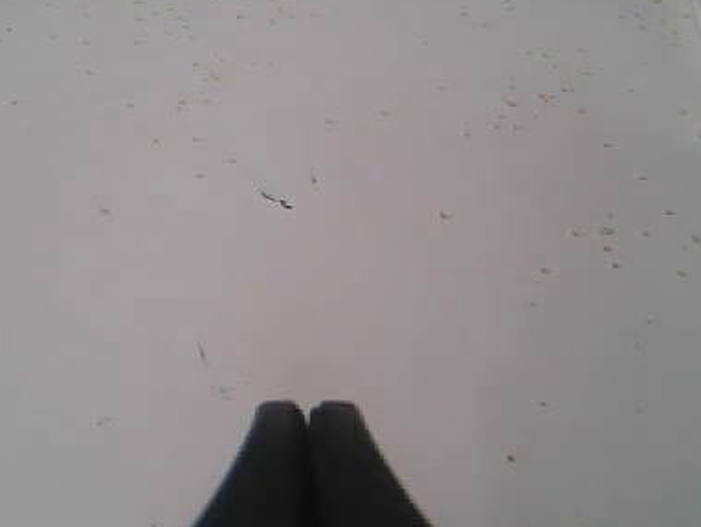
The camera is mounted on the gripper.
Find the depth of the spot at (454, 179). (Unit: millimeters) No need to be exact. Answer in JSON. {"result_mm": 326}
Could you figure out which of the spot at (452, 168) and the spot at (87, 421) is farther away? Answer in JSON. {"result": "spot at (452, 168)"}
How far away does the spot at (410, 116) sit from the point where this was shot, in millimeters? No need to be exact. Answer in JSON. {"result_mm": 350}
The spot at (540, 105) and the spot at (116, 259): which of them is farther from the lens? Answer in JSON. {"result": "spot at (540, 105)"}
